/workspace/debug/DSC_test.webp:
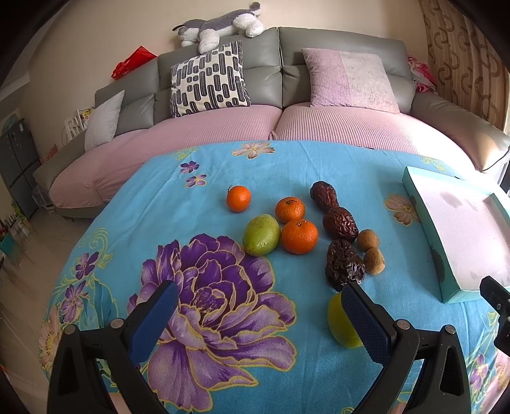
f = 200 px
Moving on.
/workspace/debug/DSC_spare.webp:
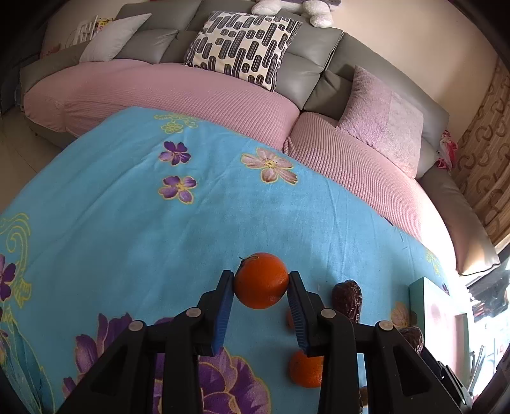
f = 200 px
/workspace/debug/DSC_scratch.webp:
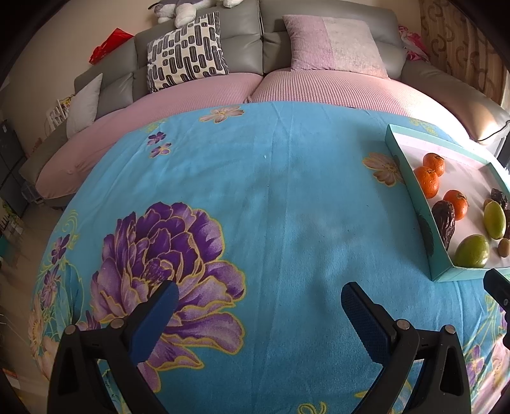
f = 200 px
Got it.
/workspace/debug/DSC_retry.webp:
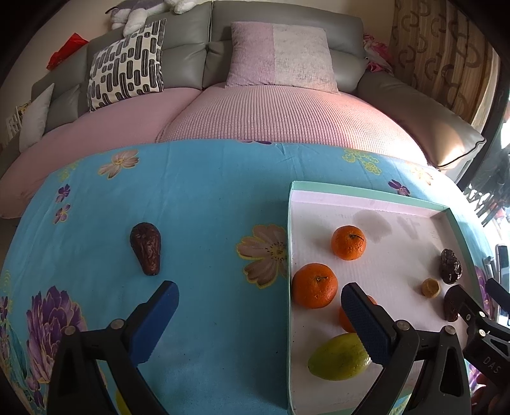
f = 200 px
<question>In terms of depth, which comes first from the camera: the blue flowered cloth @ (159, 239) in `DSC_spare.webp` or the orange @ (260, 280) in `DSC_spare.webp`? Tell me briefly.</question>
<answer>It's the orange.</answer>
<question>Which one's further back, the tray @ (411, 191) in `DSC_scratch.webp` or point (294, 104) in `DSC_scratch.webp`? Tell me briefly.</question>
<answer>Point (294, 104) in `DSC_scratch.webp` is further.</answer>
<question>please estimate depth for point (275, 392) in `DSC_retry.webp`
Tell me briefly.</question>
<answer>4.6 inches from the camera.</answer>
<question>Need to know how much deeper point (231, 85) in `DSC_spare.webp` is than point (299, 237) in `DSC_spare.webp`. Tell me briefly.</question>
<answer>About 10.7 inches further away.</answer>
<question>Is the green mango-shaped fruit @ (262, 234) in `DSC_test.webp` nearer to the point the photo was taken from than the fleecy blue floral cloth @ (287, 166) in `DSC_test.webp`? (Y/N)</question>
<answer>Y.</answer>
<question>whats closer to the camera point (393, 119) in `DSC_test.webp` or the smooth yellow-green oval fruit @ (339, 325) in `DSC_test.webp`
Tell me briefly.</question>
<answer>That's the smooth yellow-green oval fruit @ (339, 325) in `DSC_test.webp`.</answer>
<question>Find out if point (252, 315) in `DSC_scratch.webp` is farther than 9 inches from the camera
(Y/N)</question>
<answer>N.</answer>
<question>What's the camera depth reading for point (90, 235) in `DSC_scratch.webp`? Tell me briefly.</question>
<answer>Somewhere near 7.5 inches.</answer>
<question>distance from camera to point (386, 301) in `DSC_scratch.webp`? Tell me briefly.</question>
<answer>Estimated at 4.7 inches.</answer>
